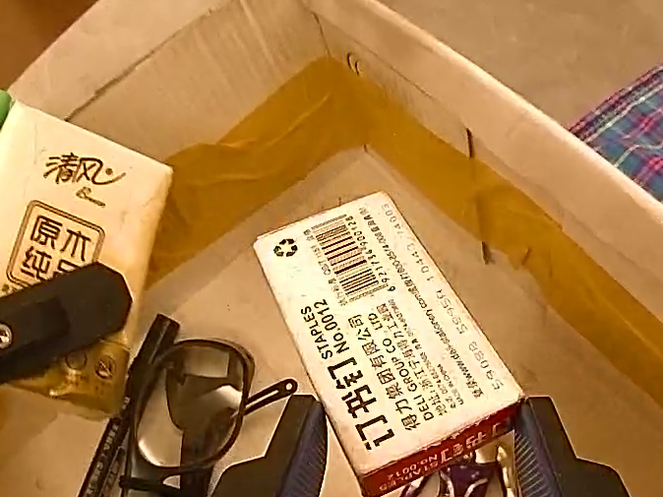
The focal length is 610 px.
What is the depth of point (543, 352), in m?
0.24
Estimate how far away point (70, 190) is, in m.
0.14
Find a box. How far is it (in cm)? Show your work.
Pixel: (410, 381)
Edges: (308, 373), (458, 300)
Apparent span = √((458 - 308)² + (373 - 300)²) = 167 px
Actual span ≈ 3.5 cm
Depth = focal length · actual span / apparent span = 610 · 3.5 / 167 = 12.8 cm
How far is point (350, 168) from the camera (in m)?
0.29
